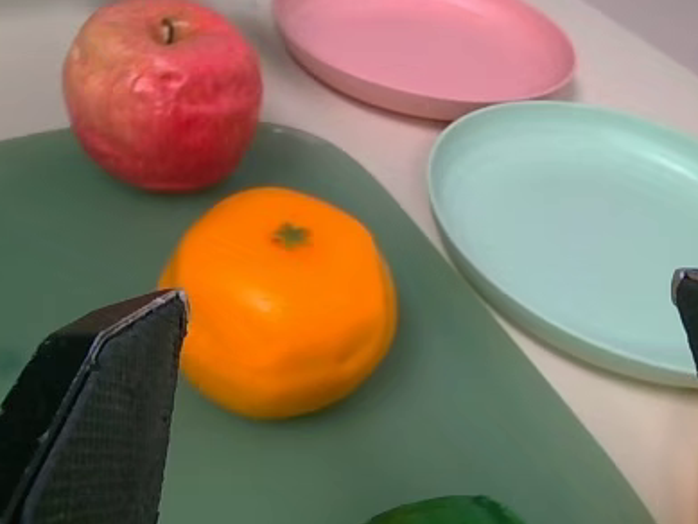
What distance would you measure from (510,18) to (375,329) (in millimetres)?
373

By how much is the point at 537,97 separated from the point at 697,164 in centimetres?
9.6

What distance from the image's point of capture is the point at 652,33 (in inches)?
23.01

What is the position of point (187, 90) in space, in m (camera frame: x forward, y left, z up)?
(0.267, 0.060, 0.064)

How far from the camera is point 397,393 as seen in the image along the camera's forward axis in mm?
247

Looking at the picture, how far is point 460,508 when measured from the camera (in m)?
0.17

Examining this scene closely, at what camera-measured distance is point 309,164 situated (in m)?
0.35

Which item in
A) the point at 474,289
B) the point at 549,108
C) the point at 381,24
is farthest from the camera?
the point at 381,24

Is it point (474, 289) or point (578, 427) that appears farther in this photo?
point (474, 289)

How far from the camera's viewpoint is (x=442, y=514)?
163 mm

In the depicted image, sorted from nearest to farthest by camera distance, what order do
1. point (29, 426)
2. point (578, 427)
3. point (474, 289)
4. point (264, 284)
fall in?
point (29, 426)
point (264, 284)
point (578, 427)
point (474, 289)

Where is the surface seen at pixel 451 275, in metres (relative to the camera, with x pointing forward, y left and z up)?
(0.301, -0.044, -0.006)

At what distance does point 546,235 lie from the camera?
0.33m

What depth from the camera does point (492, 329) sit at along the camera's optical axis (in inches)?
11.08

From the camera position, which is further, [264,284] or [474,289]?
[474,289]

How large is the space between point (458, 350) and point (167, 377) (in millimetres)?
188

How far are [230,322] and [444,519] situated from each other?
0.08m

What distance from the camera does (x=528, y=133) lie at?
402 mm

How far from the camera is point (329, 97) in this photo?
0.40m

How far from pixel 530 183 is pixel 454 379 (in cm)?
14.7

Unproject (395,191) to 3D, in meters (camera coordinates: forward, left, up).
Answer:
(0.344, -0.023, 0.034)

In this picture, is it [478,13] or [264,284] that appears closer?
[264,284]

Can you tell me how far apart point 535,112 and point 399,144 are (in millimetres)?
87
